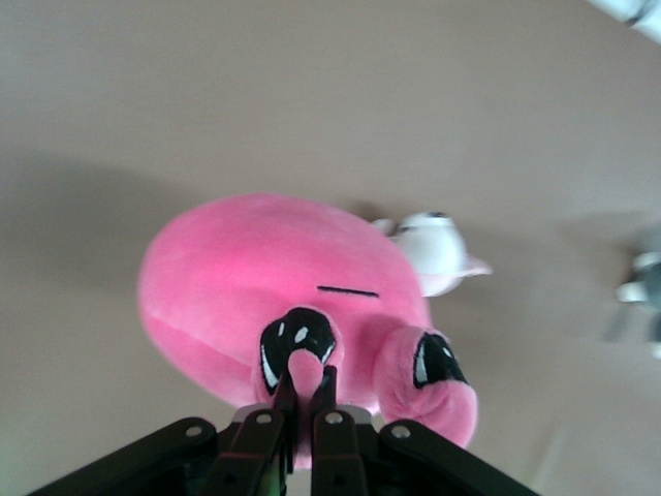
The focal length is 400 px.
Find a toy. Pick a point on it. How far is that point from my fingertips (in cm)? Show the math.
Where the fingertips would meet: at (308, 403), depth ≈ 16.4 cm
Toy: at (260, 283), depth ≈ 20.6 cm
Forward = object depth - fingertip depth = 20.6 - 16.4 = 4.2 cm
Right of the fingertips ≈ -2.7 cm
Down from the fingertips ≈ -4.6 cm
Total distance = sqrt(forward^2 + right^2 + down^2) = sqrt(4.2^2 + (-2.7)^2 + (-4.6)^2) = 6.8 cm
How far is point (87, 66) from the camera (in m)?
0.469
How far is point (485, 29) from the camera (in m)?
0.600
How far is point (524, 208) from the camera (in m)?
0.712
